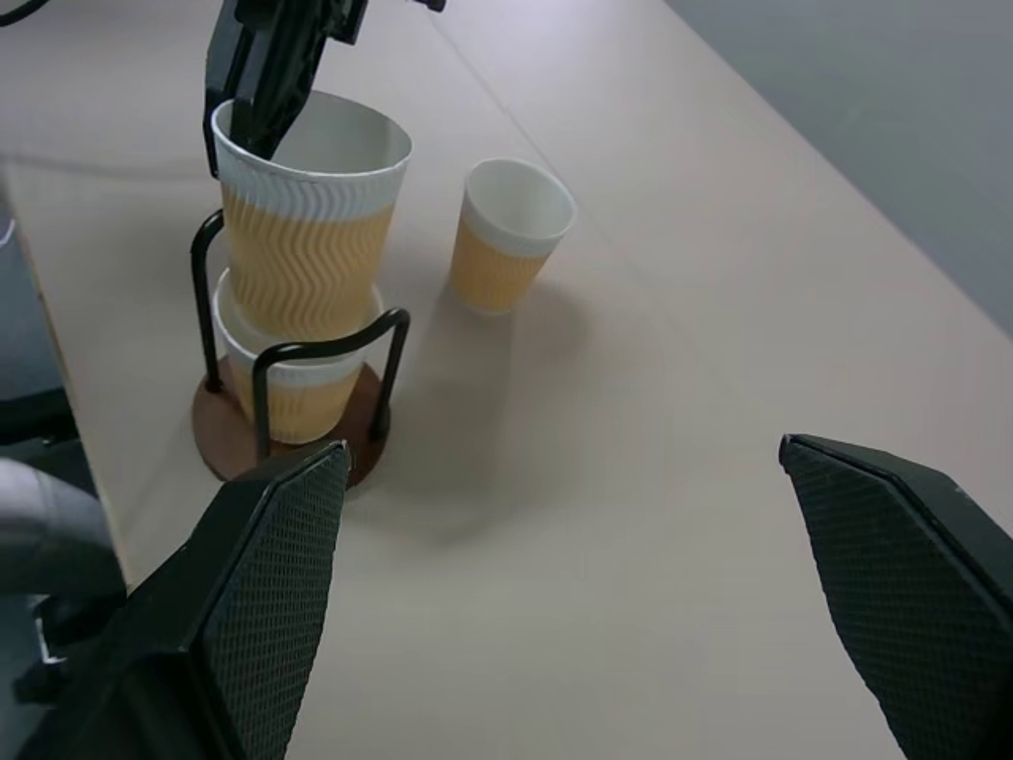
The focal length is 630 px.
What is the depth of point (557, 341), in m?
0.45
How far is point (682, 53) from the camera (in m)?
0.79
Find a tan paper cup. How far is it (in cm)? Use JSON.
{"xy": [307, 212], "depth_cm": 21.1}
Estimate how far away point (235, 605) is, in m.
0.06
